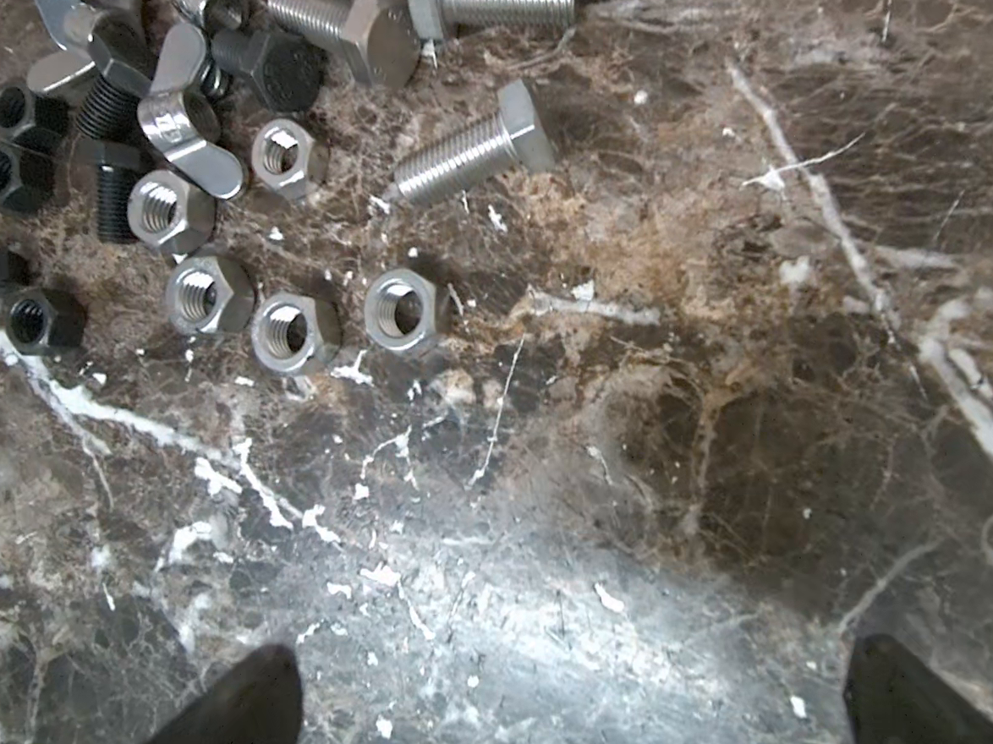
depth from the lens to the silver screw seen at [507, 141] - 16.5 centimeters
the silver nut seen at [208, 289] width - 2.9 centimeters
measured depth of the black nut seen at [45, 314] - 20.1 centimeters
